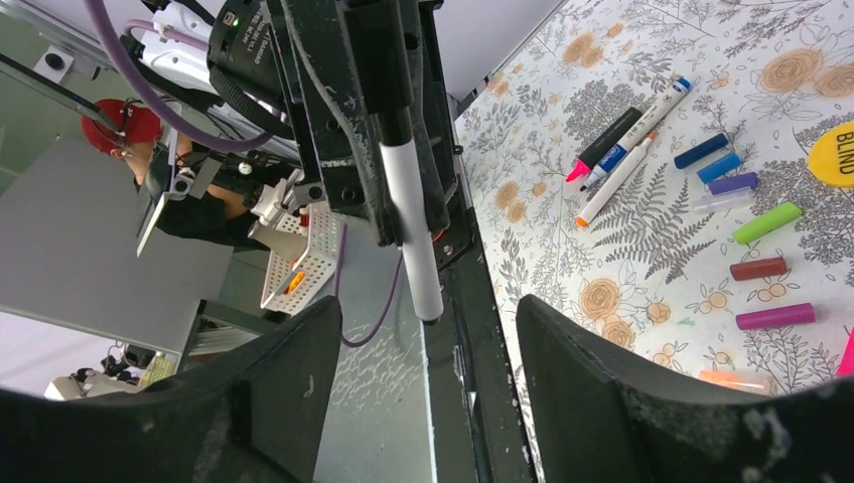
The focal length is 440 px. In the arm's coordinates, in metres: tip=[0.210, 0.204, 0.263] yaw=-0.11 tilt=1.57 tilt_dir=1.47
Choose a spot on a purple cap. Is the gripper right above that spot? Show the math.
Purple cap: pixel (796, 314)
Going straight down, the gripper lands at: (733, 438)
Gap right in the picture ≈ 0.065 m
Gap up in the picture ≈ 0.058 m
Picture right, in the arm's axes = (cos(yaw), sin(yaw)) = (cos(-0.11), sin(-0.11)) = (0.994, -0.110)
Picture up, in the arm's axes = (-sin(yaw), cos(yaw)) = (0.110, 0.994)
Move = gap right · picture right + gap up · picture up = 0.065 · (0.994, -0.110) + 0.058 · (0.110, 0.994) = (0.071, 0.051) m
New position = tip + move = (0.210, 0.204) + (0.071, 0.051) = (0.281, 0.255) m
Distance to move = √(0.071² + 0.051²) = 0.087 m
Lined up (within 0.02 m)? 0.087 ≥ 0.02, so no
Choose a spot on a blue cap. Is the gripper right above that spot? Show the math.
Blue cap: pixel (727, 163)
Going straight down, the gripper lands at: (733, 438)
Gap right in the picture ≈ 0.079 m
Gap up in the picture ≈ 0.192 m
Picture right, in the arm's axes = (cos(yaw), sin(yaw)) = (cos(-0.11), sin(-0.11)) = (0.994, -0.110)
Picture up, in the arm's axes = (-sin(yaw), cos(yaw)) = (0.110, 0.994)
Move = gap right · picture right + gap up · picture up = 0.079 · (0.994, -0.110) + 0.192 · (0.110, 0.994) = (0.100, 0.182) m
New position = tip + move = (0.210, 0.204) + (0.100, 0.182) = (0.310, 0.386) m
Distance to move = √(0.100² + 0.182²) = 0.208 m
Lined up (within 0.02 m)? 0.208 ≥ 0.02, so no
